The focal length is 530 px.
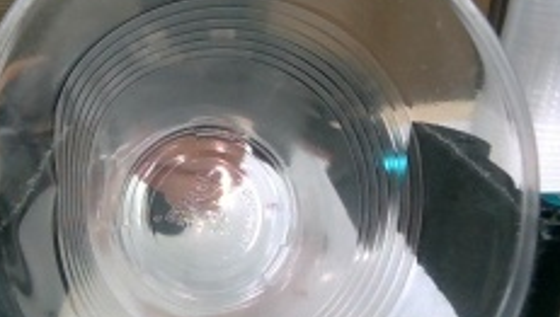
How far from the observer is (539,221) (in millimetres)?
87

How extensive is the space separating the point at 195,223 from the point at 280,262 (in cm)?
2.1

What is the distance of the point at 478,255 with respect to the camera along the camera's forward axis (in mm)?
92

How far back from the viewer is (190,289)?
0.118 metres

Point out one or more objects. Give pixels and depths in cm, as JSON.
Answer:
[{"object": "cup", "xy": [253, 175], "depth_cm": 13.2}]

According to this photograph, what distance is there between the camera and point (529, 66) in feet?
1.126

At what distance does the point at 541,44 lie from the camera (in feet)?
1.105

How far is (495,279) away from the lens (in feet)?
0.292

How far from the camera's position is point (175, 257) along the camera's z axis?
0.119 m

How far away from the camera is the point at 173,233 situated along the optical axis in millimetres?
120

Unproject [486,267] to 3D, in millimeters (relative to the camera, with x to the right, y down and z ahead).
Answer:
(32, 17, 91)

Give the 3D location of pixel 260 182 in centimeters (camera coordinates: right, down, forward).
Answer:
(-0.5, 0.6, 13.2)
